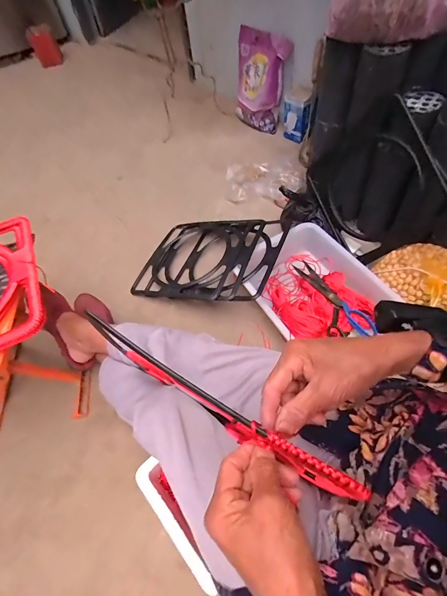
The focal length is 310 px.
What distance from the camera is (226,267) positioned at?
0.90 metres

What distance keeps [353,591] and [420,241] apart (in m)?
0.83

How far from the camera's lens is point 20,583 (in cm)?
59.1

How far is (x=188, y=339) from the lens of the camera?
50.7cm

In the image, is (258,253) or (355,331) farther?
(258,253)

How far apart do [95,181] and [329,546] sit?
1403mm

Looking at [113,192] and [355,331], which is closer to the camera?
[355,331]

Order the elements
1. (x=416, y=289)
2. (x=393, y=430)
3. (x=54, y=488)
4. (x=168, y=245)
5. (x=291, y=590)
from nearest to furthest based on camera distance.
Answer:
(x=291, y=590), (x=393, y=430), (x=54, y=488), (x=416, y=289), (x=168, y=245)

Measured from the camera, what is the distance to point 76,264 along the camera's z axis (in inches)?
44.22

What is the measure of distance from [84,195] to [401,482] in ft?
4.58

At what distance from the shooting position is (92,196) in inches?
51.03

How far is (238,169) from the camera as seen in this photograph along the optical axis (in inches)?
48.69

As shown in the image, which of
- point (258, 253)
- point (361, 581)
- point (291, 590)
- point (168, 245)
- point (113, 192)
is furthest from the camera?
point (113, 192)

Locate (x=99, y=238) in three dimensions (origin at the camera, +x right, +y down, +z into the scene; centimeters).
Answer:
(-43.8, -21.2, 110.3)

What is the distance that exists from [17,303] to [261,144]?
4.488ft

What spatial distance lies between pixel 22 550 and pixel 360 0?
1314mm

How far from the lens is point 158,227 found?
4.309 ft

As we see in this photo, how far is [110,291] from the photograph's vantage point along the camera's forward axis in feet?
3.29

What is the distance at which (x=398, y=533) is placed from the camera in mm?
244

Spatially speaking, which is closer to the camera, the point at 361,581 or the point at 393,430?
the point at 361,581

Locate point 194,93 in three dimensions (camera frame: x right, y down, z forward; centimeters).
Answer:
(-15.6, -110.4, 168.2)

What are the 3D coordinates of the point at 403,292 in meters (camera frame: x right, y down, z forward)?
(0.457, -0.013, 0.790)

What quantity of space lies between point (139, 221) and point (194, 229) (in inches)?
13.58
